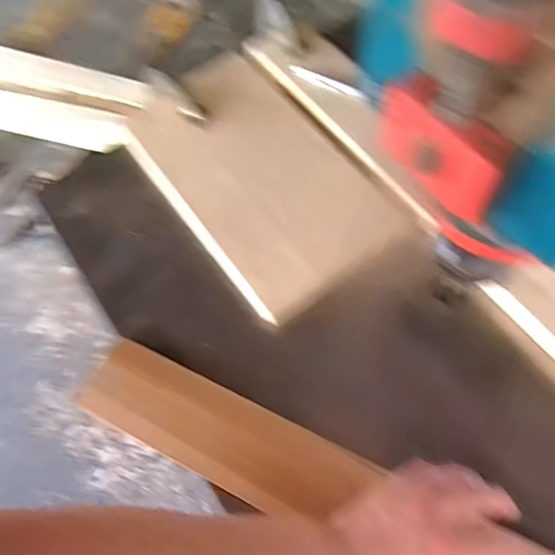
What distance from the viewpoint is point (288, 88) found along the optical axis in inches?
26.55

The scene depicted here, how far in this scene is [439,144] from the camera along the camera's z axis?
0.871 feet

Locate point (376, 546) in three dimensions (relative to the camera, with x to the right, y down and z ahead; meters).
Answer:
(0.069, 0.187, 0.378)

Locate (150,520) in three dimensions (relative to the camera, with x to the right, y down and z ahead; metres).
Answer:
(-0.082, 0.157, 0.351)

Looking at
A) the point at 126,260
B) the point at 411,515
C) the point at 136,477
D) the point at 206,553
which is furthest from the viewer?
the point at 136,477

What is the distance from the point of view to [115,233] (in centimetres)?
60.1

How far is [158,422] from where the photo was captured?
45.8 cm

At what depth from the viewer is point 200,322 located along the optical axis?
0.582 m

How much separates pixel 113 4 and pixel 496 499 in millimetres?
1986

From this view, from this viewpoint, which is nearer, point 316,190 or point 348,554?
point 348,554

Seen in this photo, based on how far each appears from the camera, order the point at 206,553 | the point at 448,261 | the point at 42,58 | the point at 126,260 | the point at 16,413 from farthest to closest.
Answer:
the point at 42,58 > the point at 16,413 > the point at 126,260 > the point at 448,261 > the point at 206,553

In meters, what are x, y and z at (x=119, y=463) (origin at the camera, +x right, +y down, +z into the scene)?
(-0.407, 0.478, 1.398)

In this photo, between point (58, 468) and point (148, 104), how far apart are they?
1090mm

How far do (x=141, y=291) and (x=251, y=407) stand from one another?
193 millimetres

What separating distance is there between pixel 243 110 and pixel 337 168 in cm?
14.4

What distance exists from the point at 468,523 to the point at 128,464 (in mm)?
1169

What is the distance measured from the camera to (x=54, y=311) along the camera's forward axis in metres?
1.578

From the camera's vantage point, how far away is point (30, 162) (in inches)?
65.38

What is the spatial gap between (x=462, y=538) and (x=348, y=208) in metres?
0.341

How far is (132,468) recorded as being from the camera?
1392 millimetres

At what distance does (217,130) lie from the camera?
0.658 meters

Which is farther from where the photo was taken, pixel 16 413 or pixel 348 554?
pixel 16 413

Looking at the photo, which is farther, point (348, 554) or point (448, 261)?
point (448, 261)
